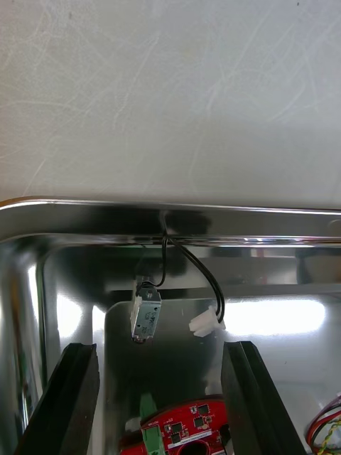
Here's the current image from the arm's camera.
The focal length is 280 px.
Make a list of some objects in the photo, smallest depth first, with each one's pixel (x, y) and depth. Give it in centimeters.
shiny metal tray: [68, 269], 12.5 cm
colored wire bundle: [213, 282], 14.2 cm
white plastic connector: [206, 322], 15.0 cm
red circuit board: [201, 420], 16.8 cm

